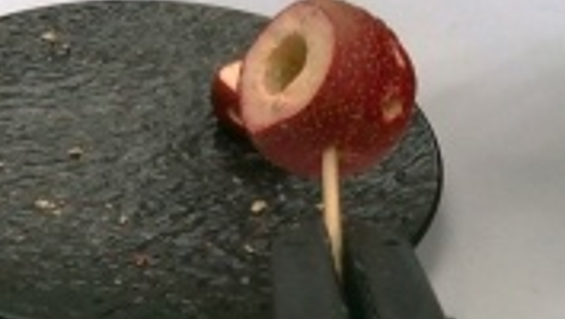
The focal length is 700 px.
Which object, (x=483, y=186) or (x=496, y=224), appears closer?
(x=496, y=224)

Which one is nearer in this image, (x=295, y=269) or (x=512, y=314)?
(x=295, y=269)

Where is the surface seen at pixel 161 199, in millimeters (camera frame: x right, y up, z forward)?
(-42, -14, 240)

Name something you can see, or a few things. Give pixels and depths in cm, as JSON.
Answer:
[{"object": "cored red fruit", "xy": [330, 84], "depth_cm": 12.1}, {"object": "black round plate", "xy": [4, 164], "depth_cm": 24.1}]

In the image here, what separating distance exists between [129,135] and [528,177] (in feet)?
0.55

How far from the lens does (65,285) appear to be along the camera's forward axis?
0.19 metres

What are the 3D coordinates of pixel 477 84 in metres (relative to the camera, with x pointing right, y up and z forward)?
(0.099, 0.037, 0.361)

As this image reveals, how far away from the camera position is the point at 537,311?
231 millimetres

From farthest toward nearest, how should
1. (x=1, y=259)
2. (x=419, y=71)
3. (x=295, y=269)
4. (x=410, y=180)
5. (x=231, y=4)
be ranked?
1. (x=231, y=4)
2. (x=419, y=71)
3. (x=410, y=180)
4. (x=1, y=259)
5. (x=295, y=269)

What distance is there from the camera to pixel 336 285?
0.299 ft

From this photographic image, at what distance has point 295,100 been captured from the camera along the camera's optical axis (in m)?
0.12

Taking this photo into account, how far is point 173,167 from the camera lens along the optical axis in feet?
0.84

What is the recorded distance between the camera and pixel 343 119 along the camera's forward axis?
4.82 inches

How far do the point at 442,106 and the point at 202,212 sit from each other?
15.2 cm

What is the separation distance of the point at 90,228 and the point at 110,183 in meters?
0.03

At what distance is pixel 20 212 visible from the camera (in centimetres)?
22.1

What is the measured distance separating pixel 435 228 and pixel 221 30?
13.9 cm

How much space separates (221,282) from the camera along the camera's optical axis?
0.666 feet
